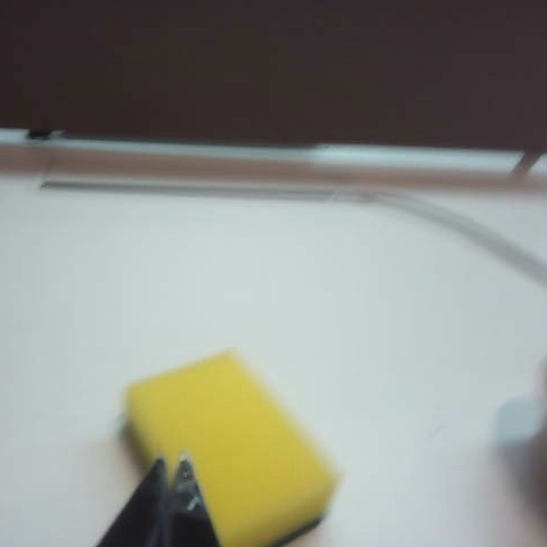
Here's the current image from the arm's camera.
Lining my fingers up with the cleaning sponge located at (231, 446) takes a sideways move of 0.5 inches right.
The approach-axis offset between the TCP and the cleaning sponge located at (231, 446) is 4.6 inches.
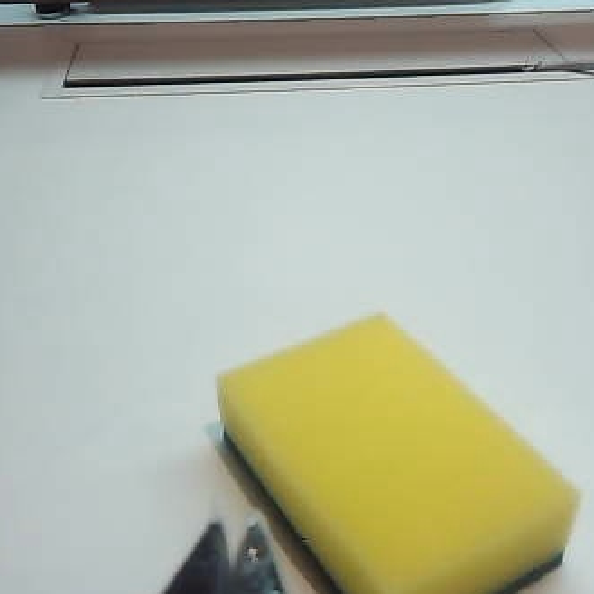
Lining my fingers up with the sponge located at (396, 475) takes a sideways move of 1.3 inches right.
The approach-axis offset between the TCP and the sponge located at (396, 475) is 4.6 inches.
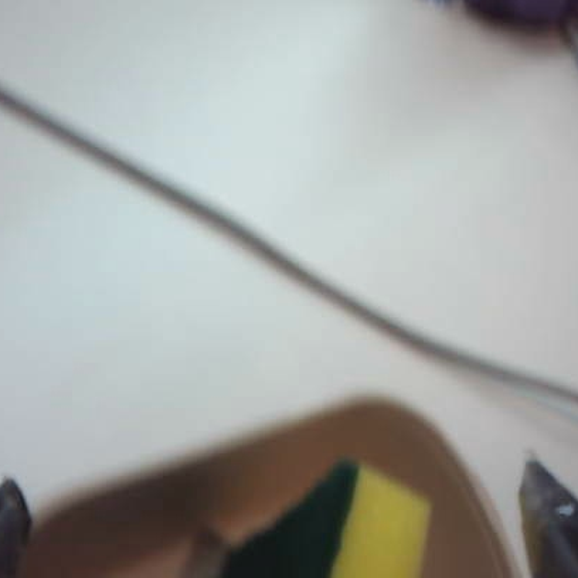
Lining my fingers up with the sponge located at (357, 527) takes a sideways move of 0.6 inches right.
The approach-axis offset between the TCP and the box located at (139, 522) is 3.2 inches.
